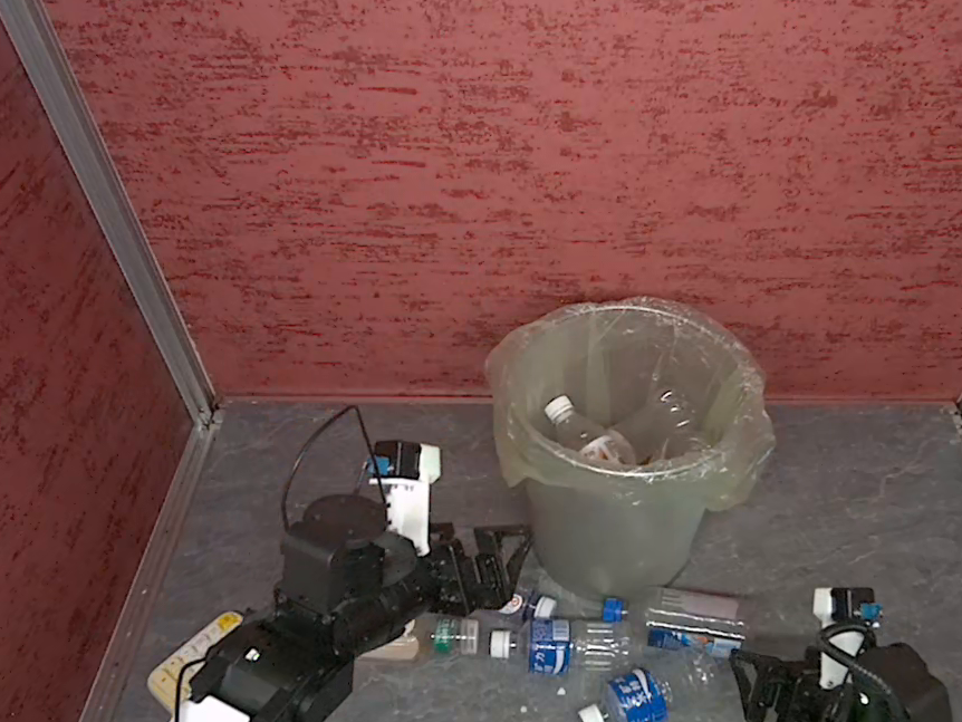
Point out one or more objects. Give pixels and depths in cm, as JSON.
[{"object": "red cap clear bottle", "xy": [666, 423], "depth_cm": 96.5}, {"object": "grey mesh waste bin", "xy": [623, 426], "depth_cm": 103.0}, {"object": "clear plastic bin liner", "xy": [624, 385], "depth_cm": 101.4}]
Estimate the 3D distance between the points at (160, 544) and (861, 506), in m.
0.99
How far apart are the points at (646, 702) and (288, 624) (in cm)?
44.4
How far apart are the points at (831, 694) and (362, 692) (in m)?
0.53
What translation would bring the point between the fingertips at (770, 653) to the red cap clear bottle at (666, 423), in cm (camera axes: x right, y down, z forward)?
-8.9, -24.7, 13.0
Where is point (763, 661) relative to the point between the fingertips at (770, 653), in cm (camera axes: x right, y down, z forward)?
-3.2, -1.3, -9.6
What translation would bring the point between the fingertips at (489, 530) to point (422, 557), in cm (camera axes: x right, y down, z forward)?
-4.6, 1.6, -9.6
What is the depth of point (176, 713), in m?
0.51
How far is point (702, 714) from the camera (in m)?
0.93
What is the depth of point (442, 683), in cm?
95.5
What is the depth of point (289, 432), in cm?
121.1
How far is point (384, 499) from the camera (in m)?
0.64
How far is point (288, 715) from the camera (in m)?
0.52
